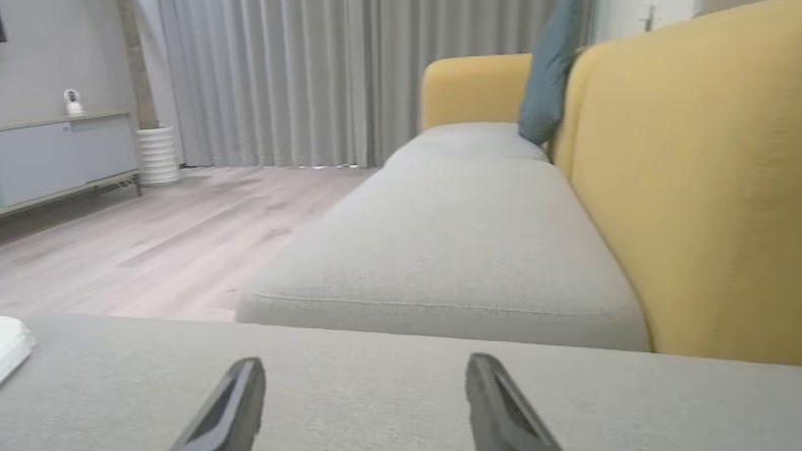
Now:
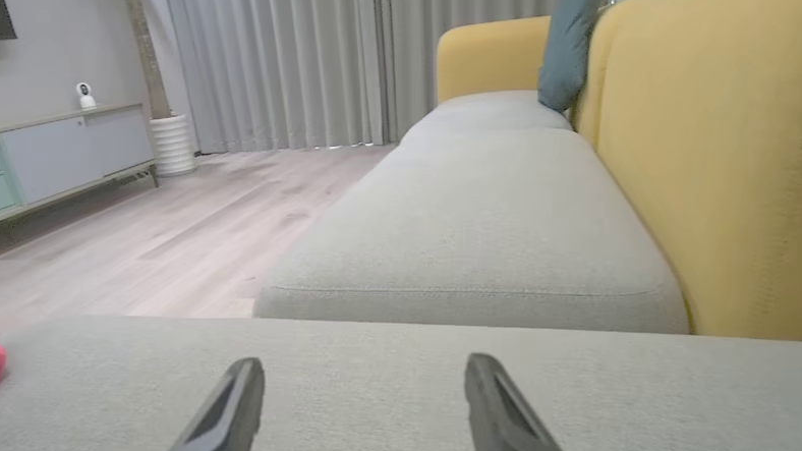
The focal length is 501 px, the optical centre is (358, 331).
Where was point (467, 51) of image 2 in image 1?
[452, 82]
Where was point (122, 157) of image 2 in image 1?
[105, 165]
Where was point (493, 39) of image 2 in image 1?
[477, 72]
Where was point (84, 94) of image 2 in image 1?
[72, 100]
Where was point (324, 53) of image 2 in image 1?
[313, 75]
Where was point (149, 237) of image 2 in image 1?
[129, 245]
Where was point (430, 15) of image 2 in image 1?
[417, 47]
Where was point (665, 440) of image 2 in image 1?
[618, 441]
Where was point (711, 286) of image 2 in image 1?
[671, 310]
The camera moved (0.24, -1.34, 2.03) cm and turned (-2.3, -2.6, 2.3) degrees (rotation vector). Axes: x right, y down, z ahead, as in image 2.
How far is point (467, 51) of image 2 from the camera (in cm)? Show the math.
Match in image 1: (452, 82)
Lens distortion: small
With the camera's turn undone = (452, 82) rotated by (2.3, 2.6, -2.3) degrees = (467, 50)
Parallax in y = 50 − 51 = -1 px, too small to triangulate
Depth ≈ 255.1 cm
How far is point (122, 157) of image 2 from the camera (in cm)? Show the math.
Match in image 1: (105, 165)
Lens distortion: small
With the camera's turn undone = (105, 165) rotated by (2.3, 2.6, -2.3) degrees = (123, 156)
Parallax in x = 123 − 122 = 1 px, too small to triangulate
Depth ≈ 282.3 cm
